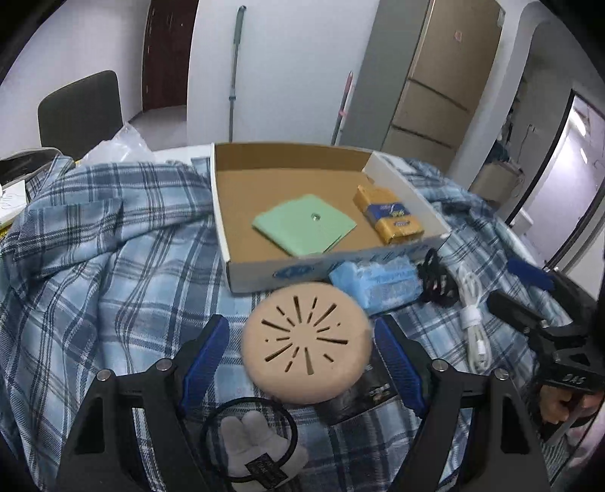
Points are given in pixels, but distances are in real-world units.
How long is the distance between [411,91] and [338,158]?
0.829m

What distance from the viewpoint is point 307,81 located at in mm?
1040

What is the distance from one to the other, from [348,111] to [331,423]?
152.1 cm

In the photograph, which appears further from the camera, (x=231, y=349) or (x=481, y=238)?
(x=481, y=238)

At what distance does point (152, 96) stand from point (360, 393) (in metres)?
4.251

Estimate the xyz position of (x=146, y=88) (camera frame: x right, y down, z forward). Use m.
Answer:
(-2.454, -2.628, 2.300)

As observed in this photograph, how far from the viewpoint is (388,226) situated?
0.798ft

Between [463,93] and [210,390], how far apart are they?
4.589 ft

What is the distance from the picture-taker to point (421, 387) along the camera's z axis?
0.204 feet

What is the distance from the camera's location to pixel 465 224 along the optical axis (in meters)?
0.324

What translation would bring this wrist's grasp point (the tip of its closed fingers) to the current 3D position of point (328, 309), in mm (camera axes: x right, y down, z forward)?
(17, -1, 11)

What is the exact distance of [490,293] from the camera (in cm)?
11.7

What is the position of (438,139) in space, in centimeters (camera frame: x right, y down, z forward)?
(72.1, -61.0, 96.0)

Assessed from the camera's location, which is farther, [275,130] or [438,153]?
[275,130]

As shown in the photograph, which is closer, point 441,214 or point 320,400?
point 320,400

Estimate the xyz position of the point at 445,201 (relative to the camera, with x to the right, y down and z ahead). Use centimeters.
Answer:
(24.0, -9.0, 32.9)

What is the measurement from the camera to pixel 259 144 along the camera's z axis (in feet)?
0.867

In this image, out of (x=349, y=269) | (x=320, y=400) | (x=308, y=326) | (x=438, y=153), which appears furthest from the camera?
(x=438, y=153)

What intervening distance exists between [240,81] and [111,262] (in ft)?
4.055

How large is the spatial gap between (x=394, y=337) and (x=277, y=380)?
0.214ft

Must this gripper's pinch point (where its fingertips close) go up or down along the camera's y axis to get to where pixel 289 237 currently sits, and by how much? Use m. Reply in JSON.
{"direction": "up", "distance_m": 0.051}

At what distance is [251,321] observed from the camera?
0.142 metres

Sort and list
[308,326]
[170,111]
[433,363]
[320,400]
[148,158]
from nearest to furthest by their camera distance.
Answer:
[433,363], [320,400], [308,326], [148,158], [170,111]

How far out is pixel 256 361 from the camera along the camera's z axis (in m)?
0.122

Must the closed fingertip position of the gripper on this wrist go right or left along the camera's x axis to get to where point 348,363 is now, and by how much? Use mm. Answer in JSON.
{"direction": "right", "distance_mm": 25}

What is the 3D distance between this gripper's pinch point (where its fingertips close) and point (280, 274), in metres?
0.042

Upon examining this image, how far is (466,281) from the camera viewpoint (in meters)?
0.199
